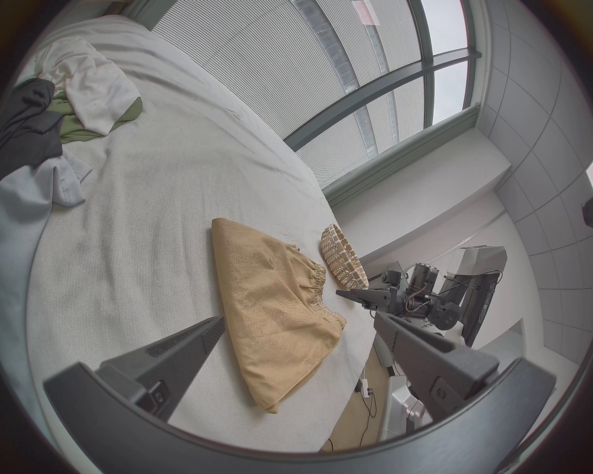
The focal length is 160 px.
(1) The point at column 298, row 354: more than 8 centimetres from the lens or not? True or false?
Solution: True
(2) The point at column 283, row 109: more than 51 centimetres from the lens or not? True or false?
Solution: True
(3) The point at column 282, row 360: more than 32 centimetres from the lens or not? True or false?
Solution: False
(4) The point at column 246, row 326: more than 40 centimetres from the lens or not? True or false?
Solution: False
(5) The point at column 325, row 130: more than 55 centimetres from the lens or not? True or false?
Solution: True
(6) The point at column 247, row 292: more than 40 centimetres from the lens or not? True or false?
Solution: False
